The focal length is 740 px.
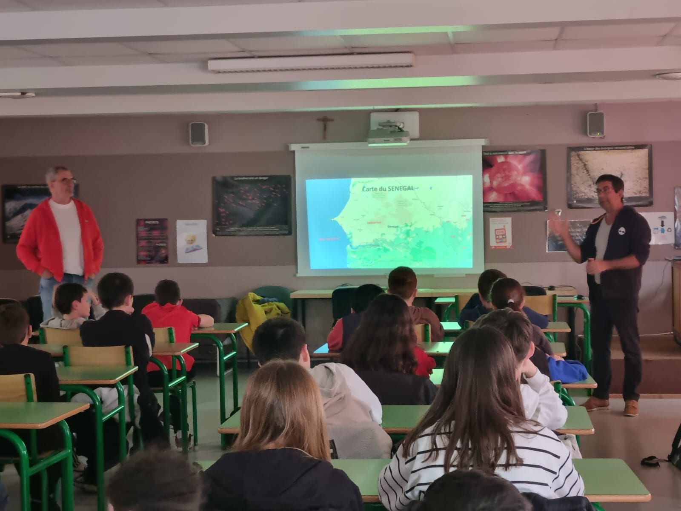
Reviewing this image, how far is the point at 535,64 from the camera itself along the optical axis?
606 centimetres

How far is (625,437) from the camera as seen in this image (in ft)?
15.7

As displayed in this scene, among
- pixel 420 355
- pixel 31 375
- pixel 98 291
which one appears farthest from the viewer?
pixel 98 291

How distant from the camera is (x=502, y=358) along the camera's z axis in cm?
186

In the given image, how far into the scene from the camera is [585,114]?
768 cm

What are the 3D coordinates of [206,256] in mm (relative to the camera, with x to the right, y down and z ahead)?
(-1498, 12, 8266)

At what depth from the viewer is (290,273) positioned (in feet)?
26.8

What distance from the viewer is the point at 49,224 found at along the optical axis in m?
5.93

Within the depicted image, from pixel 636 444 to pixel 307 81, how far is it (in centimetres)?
368

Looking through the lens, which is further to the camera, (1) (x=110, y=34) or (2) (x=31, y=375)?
(1) (x=110, y=34)

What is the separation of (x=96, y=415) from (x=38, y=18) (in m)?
2.72

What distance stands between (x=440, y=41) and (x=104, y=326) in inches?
130

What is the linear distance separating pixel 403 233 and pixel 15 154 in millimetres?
4502

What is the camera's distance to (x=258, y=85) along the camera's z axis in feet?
20.8

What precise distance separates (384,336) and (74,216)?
12.3 ft

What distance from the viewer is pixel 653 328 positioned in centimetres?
766

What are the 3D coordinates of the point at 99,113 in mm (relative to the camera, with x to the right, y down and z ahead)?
(-2454, -1449, 7539)

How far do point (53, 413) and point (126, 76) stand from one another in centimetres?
414

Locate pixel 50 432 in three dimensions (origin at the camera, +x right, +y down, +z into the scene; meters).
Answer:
(-1.23, 0.76, 3.16)

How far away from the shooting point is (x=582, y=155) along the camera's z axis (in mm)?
7688

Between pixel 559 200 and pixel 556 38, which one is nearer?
pixel 556 38

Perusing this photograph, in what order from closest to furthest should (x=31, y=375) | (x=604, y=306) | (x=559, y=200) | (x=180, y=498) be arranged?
(x=180, y=498)
(x=31, y=375)
(x=604, y=306)
(x=559, y=200)
